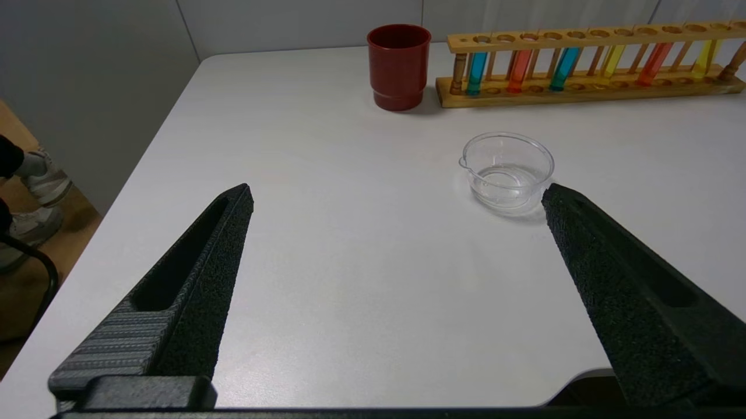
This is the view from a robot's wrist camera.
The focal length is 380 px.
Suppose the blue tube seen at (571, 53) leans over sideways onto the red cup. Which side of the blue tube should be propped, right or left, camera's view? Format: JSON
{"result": "left"}
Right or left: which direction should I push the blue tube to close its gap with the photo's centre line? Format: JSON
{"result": "left"}
